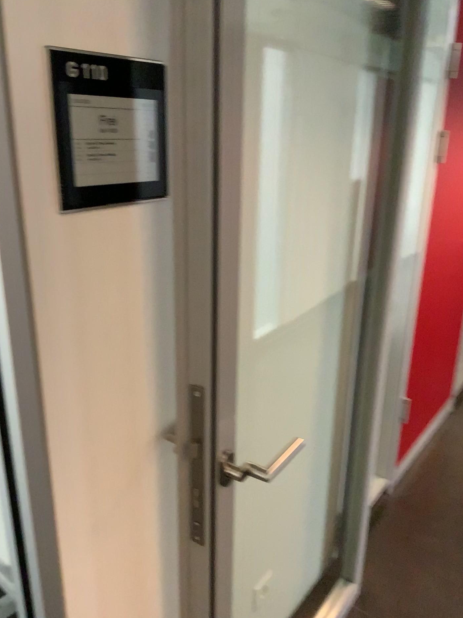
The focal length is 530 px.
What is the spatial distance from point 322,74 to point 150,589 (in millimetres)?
1181

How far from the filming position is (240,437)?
1277 millimetres

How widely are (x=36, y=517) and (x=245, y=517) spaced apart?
0.65 metres

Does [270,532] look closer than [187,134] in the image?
No

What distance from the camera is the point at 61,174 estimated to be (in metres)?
0.72

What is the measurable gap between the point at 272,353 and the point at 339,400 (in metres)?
0.50

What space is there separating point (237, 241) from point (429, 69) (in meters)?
0.87

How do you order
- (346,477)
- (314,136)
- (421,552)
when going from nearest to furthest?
(314,136) → (346,477) → (421,552)

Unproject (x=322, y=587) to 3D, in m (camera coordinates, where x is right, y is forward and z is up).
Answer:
(0.33, 1.95, -1.02)

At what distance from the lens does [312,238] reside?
1340mm

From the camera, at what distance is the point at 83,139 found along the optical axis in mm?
742

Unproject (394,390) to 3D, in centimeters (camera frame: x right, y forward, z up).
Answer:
(69, 226, -35)

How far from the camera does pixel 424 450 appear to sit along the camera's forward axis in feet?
8.77

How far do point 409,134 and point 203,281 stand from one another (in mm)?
880

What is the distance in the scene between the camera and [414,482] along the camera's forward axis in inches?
101

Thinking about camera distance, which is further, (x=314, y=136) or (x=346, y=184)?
(x=346, y=184)

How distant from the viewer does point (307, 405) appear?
5.00ft

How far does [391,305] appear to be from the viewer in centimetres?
199

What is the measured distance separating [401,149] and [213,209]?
85 cm

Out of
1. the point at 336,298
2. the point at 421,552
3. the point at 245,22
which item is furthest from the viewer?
the point at 421,552

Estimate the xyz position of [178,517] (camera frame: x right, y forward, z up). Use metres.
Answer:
(-0.11, 1.14, -0.44)

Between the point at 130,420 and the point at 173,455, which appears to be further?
the point at 173,455

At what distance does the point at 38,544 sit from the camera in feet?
2.87
